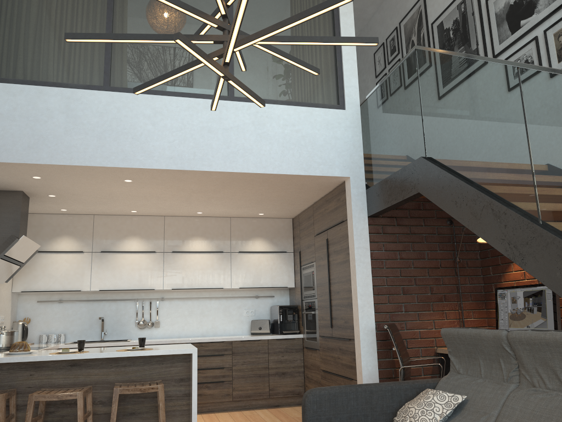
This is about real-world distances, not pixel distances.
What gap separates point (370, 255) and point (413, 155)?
3.69 ft

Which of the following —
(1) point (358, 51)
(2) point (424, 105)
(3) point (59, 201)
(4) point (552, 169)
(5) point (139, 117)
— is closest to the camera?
(4) point (552, 169)

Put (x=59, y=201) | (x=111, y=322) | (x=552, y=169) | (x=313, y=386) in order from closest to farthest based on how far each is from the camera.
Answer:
(x=552, y=169) < (x=59, y=201) < (x=313, y=386) < (x=111, y=322)

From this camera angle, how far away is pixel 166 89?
14.9 ft

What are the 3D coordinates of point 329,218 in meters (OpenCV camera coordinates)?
(0.53, 0.08, 5.31)

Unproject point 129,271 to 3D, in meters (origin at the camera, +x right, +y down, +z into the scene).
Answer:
(-1.88, 0.76, 6.06)

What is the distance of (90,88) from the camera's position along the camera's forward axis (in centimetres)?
434

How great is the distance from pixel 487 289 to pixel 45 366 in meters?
4.09

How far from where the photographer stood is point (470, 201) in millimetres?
3186

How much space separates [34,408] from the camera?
3.51 meters

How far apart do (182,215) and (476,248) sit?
357cm

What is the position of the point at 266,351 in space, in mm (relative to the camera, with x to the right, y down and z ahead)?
(-180, 1731, 6007)

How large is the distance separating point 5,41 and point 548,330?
183 inches

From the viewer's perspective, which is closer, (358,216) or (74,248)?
(358,216)

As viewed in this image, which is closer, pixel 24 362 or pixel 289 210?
pixel 24 362

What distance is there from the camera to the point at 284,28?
1.71m

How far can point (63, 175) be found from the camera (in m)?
4.41

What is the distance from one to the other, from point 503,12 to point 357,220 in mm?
2421

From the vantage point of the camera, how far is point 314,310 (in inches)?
243

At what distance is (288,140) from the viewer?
15.4 feet

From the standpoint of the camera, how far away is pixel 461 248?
491 centimetres

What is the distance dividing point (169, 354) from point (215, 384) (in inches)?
77.6

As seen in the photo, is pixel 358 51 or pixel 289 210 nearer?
pixel 289 210
